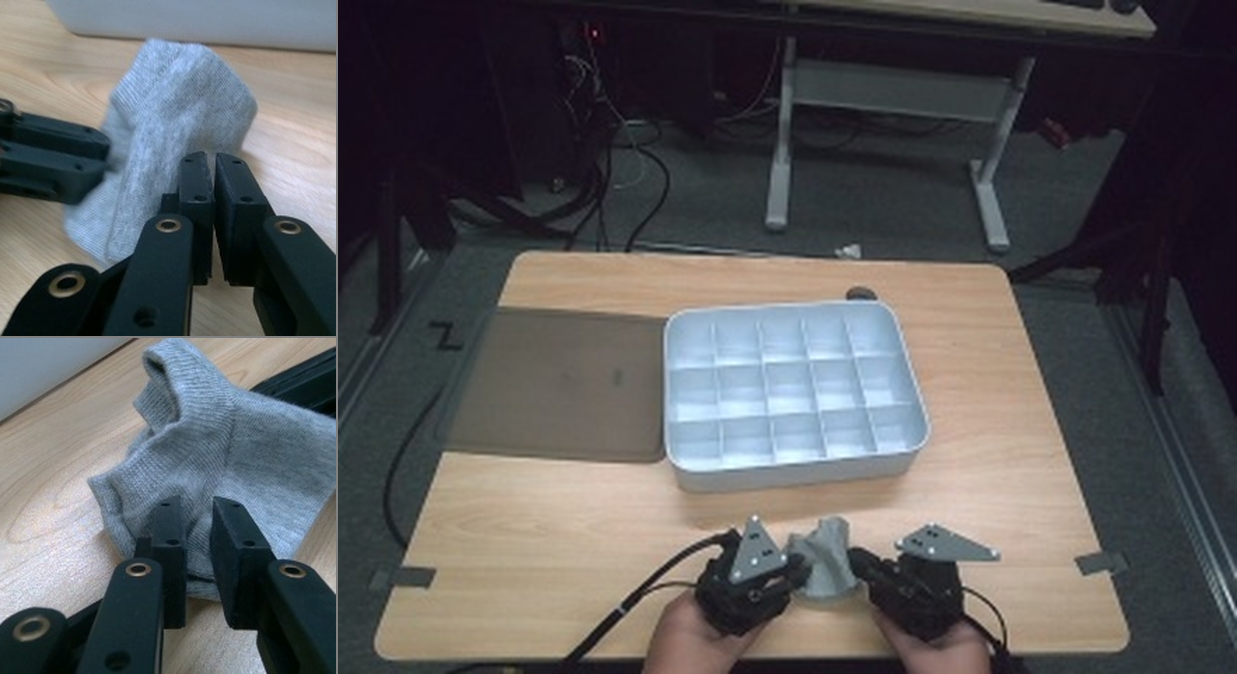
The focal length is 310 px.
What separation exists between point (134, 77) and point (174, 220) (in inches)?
1.97

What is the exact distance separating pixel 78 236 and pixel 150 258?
0.252 feet

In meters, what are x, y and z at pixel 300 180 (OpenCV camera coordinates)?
(0.055, 0.005, 0.124)

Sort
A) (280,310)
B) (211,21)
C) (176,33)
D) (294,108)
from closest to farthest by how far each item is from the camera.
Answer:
1. (280,310)
2. (294,108)
3. (211,21)
4. (176,33)

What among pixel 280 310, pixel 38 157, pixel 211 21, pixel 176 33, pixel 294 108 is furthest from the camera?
pixel 176 33

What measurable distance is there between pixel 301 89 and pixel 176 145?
0.303 feet

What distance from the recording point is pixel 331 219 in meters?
0.112

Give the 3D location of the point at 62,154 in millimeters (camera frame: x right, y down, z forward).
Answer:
(-43, -5, 128)

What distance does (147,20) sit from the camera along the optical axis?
0.194 meters

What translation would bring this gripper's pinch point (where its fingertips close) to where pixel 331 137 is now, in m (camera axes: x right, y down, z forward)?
(0.057, -0.020, 0.018)

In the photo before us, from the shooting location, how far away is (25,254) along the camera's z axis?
0.146m

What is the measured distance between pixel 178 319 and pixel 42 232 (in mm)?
122

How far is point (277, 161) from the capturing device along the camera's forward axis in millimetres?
132

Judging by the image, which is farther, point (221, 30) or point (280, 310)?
point (221, 30)

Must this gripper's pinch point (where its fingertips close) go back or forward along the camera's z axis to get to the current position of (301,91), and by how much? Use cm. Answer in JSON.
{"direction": "forward", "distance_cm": 3.6}

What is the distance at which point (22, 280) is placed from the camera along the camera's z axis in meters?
0.139

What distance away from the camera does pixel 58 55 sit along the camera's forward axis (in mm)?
236

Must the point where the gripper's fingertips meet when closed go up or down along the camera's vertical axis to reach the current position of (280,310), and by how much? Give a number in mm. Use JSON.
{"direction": "down", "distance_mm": 24}

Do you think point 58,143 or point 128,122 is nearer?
point 128,122

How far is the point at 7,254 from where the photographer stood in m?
0.149

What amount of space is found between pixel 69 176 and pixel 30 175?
0.048ft

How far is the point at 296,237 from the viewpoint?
6.4 centimetres

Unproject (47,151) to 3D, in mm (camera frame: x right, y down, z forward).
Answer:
(-48, -7, 125)

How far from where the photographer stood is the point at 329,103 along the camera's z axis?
0.457ft

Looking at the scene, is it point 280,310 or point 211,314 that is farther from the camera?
point 211,314

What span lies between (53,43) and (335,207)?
0.235 m

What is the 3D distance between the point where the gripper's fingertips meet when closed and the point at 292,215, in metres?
0.036
